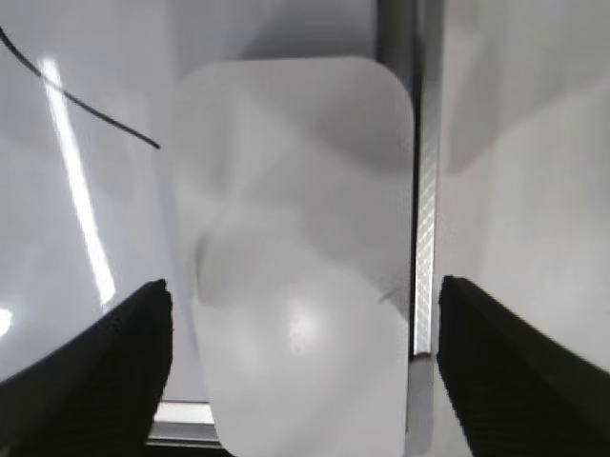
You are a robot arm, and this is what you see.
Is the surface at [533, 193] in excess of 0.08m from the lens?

yes

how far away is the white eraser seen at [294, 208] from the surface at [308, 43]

0.050m

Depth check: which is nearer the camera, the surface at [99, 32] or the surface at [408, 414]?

the surface at [99, 32]

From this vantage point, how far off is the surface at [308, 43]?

0.134m

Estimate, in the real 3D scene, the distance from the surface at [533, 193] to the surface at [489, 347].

0.085m

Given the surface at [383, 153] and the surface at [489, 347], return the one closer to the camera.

the surface at [489, 347]

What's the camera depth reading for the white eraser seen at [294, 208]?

0.119m

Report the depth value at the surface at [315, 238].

0.121m

